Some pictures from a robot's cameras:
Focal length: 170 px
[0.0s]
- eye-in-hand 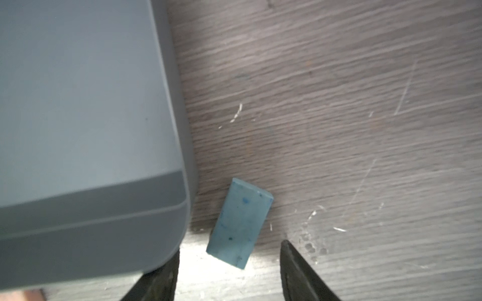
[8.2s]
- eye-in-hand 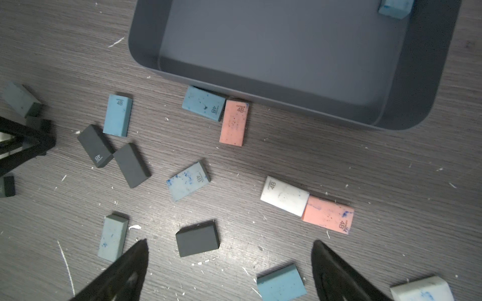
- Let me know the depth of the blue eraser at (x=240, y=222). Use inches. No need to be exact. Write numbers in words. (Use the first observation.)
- four inches
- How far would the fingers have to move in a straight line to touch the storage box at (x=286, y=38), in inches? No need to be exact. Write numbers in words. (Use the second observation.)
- eight inches
